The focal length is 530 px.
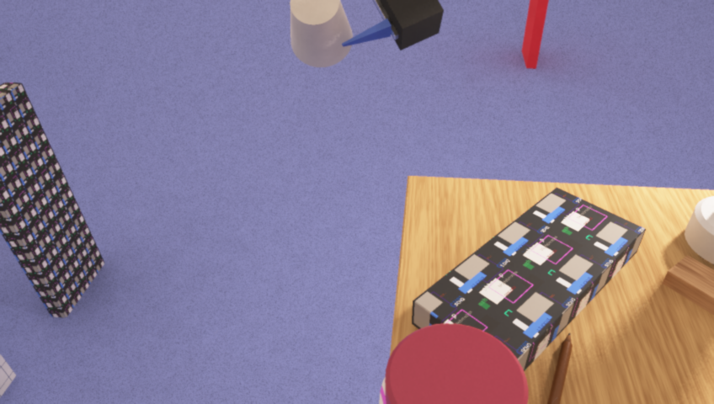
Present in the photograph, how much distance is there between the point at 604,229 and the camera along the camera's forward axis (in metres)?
0.478

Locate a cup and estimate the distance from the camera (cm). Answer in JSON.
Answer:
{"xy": [319, 32], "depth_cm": 67.3}

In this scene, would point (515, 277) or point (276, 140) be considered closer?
point (515, 277)

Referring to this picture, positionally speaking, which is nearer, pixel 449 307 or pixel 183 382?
pixel 449 307

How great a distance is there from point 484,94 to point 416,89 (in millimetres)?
350

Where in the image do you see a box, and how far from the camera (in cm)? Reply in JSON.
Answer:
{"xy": [533, 274], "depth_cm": 43.8}

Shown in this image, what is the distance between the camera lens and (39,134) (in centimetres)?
150.7

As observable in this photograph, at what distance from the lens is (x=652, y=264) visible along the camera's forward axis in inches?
19.05

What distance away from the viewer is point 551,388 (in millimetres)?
384

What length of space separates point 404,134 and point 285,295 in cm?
105.9

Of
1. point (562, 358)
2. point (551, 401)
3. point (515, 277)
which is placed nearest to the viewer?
point (551, 401)

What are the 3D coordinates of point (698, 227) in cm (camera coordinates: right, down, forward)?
(30.7, 2.3, 48.1)

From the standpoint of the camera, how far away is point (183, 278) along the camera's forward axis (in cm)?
178.9

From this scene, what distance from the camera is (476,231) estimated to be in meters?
0.527

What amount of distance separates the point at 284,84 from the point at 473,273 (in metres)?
2.605

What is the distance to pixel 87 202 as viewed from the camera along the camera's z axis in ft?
7.009

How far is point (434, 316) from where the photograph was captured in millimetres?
409

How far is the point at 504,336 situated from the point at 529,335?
0.059 ft

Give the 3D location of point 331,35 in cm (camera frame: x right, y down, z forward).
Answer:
(-3.3, -21.4, 68.7)
